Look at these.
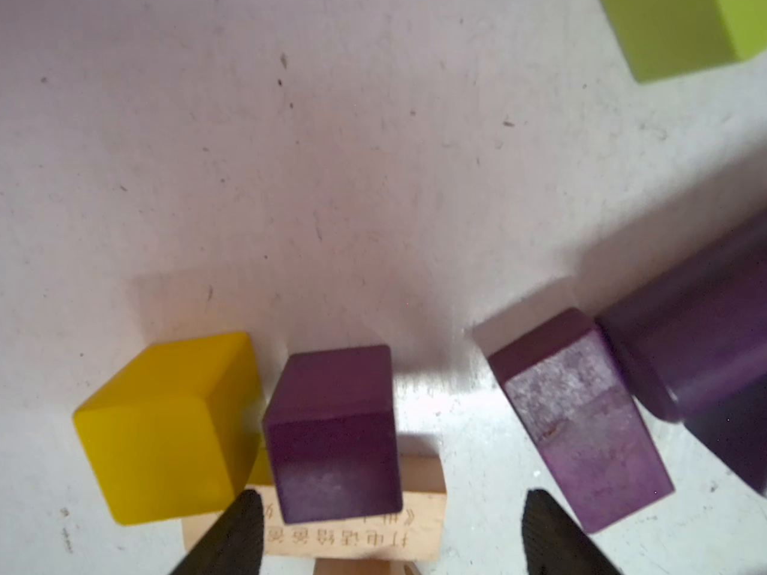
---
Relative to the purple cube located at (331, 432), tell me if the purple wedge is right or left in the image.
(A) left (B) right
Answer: B
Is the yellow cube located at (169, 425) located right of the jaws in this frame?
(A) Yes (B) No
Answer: B
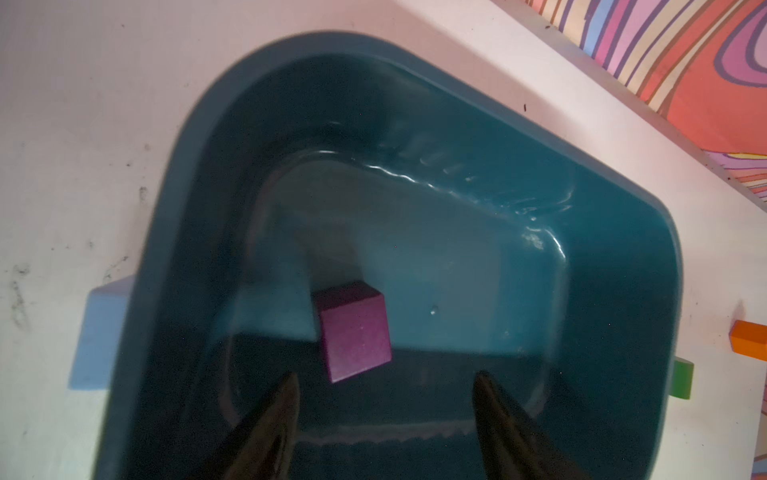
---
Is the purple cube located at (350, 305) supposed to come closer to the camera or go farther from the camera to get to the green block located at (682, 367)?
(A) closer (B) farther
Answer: B
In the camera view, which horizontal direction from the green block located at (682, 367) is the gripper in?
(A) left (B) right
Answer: A
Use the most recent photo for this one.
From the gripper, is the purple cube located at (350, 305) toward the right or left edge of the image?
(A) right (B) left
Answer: B
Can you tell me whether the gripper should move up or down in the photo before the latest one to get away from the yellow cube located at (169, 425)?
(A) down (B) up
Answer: A
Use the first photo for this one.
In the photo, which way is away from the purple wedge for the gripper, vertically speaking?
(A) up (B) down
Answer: B
